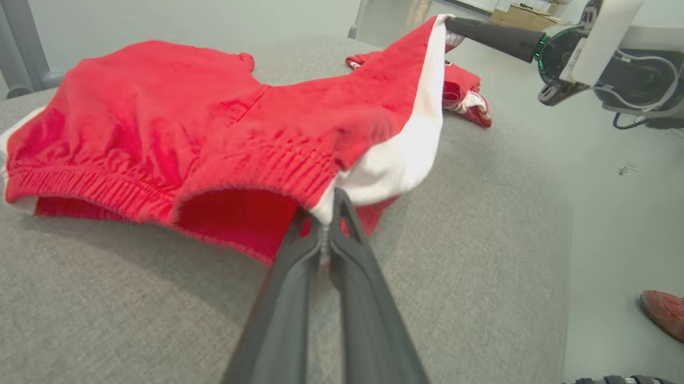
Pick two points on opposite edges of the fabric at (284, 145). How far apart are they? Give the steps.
Physical size ≈ 26.2 cm
Edge pixels: (2, 171), (440, 131)
Size in the image = sqrt((440 - 2)^2 + (171 - 131)^2) = 440 px
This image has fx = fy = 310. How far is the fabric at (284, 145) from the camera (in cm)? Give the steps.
Distance = focal length * physical size / size in the image = 310 * 26.2 / 440 = 18.5 cm
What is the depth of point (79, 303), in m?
0.142
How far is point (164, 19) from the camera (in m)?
0.619
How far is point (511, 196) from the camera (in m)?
0.305
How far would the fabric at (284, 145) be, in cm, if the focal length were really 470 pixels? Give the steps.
Distance = focal length * physical size / size in the image = 470 * 26.2 / 440 = 28.0 cm
